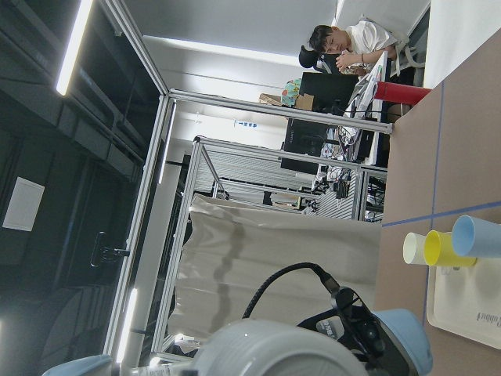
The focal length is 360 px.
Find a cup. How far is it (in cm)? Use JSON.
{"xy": [439, 252], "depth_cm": 74.2}
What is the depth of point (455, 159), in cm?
90.5
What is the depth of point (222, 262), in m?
1.95
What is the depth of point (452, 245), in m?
0.69
